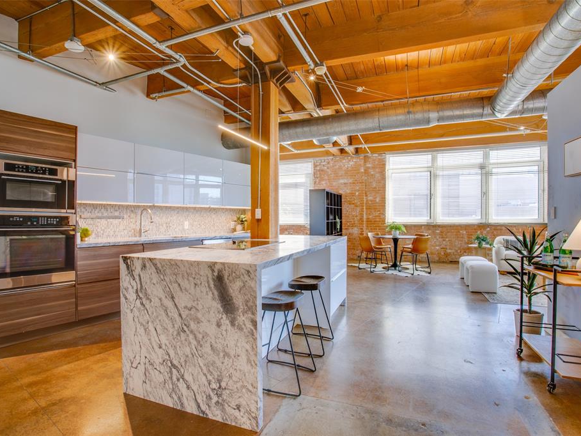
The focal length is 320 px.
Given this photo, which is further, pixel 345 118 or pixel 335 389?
pixel 345 118

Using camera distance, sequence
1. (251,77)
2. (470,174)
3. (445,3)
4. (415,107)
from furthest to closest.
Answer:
(470,174) → (415,107) → (251,77) → (445,3)

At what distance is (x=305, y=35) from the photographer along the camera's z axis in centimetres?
387

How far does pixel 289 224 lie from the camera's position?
10.3 metres

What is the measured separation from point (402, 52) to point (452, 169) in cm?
605

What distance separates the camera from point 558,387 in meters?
2.42

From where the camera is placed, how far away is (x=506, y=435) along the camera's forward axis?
6.11 ft

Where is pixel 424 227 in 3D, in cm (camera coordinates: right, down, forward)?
(368, 27, 891)

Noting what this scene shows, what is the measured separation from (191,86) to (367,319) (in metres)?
4.15

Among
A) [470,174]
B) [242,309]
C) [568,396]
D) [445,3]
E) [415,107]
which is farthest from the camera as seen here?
[470,174]

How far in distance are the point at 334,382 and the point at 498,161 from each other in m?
8.24

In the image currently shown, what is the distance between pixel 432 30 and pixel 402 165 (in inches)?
238

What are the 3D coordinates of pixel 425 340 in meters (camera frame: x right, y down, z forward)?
(1.38, 1.26, 3.31)

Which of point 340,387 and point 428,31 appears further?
point 428,31

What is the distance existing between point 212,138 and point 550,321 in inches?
234

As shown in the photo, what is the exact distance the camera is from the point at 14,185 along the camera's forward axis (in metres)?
3.10

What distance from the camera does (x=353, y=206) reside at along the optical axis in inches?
373

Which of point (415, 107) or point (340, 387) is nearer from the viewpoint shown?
point (340, 387)

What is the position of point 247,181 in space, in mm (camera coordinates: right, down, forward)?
(-917, -755, 6658)

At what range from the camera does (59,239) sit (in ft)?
11.2

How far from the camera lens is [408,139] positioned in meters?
7.87

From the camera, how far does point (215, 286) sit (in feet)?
6.51

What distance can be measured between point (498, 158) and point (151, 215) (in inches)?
333
